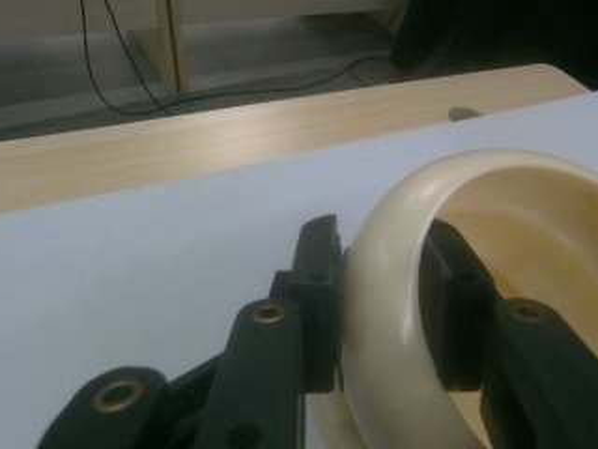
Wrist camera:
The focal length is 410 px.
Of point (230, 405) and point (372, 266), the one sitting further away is point (372, 266).
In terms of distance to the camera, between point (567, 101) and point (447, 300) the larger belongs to point (567, 101).
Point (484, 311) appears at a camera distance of 6.9 centimeters.
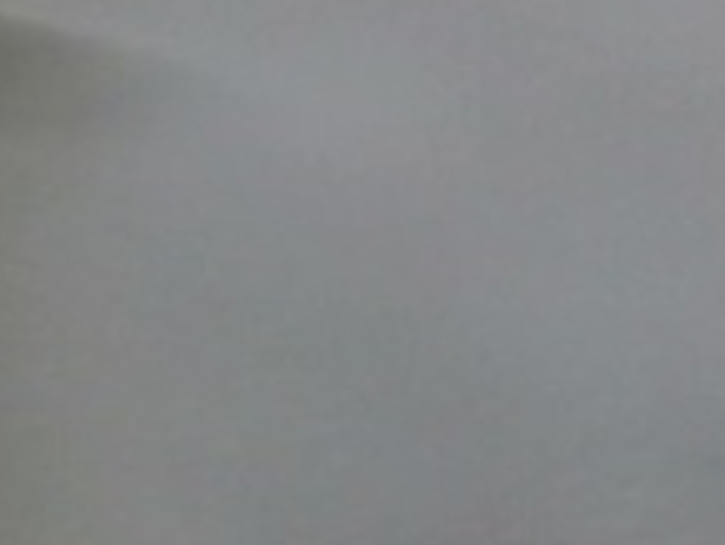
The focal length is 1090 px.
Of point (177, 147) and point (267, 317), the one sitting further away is point (177, 147).
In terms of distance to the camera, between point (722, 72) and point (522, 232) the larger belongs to point (722, 72).
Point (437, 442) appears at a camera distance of 17.3 centimeters.
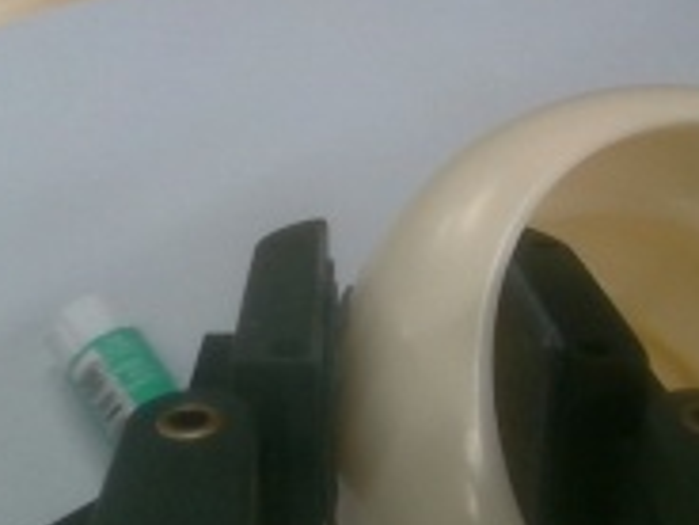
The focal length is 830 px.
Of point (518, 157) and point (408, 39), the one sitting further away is point (408, 39).
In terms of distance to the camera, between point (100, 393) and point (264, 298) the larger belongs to point (100, 393).
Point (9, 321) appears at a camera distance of 25.5 centimeters.
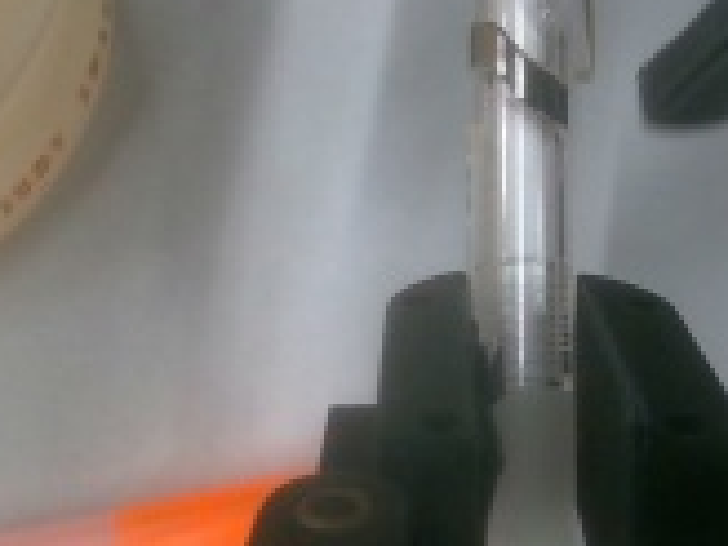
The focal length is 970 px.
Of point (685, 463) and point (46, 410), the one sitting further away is point (46, 410).
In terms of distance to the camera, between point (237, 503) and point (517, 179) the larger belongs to point (237, 503).
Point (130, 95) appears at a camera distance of 16.9 centimeters.
